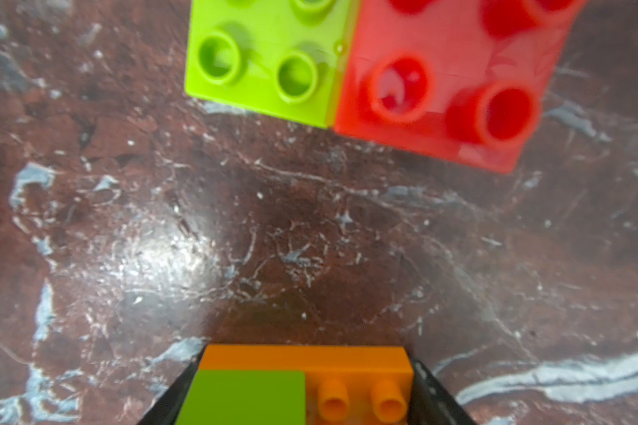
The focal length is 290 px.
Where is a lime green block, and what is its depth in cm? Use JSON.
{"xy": [239, 405], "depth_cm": 7.4}
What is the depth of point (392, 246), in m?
0.085
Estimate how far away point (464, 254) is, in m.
0.085
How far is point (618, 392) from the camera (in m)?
0.099
